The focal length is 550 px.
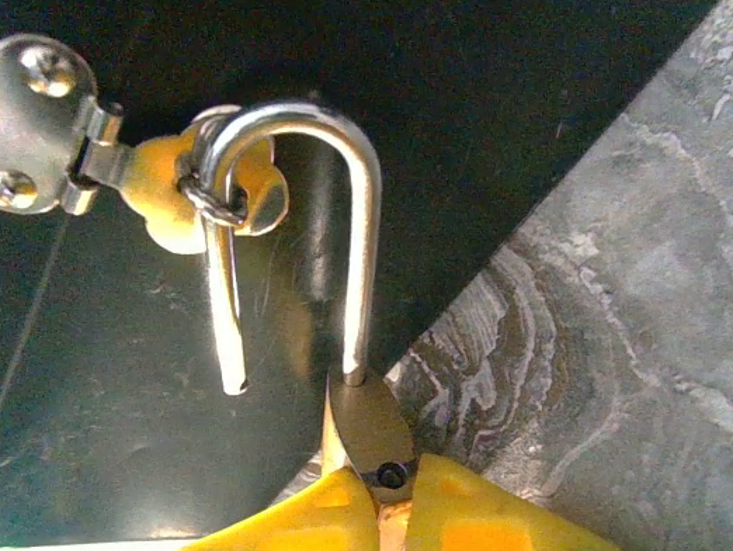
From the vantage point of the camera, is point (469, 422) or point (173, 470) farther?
point (173, 470)

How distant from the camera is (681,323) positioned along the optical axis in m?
0.075

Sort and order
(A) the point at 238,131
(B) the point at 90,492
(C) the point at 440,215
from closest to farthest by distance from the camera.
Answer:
1. (A) the point at 238,131
2. (C) the point at 440,215
3. (B) the point at 90,492

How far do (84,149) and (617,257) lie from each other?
76mm

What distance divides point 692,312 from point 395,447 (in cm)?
5.0

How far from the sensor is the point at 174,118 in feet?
0.229

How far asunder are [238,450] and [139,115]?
0.084 m

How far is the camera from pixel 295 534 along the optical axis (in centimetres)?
7.1

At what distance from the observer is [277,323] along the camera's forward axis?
0.331 ft

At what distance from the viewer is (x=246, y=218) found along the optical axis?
74 mm

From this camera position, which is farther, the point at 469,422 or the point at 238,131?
the point at 469,422

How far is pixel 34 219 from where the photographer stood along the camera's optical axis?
0.071m

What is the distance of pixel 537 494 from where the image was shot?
87 millimetres

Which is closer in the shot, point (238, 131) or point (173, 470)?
point (238, 131)

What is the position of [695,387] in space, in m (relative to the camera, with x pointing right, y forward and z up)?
(0.045, 0.072, -0.015)

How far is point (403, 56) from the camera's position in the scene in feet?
0.244

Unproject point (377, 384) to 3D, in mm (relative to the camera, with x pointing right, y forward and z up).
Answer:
(2, 106, -21)

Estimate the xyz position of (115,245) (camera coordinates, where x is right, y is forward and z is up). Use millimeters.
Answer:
(-35, 78, 4)

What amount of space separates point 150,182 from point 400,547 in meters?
0.065

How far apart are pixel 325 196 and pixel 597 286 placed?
0.046 m

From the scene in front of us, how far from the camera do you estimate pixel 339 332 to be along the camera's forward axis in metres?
0.109

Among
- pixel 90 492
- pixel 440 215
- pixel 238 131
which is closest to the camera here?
pixel 238 131
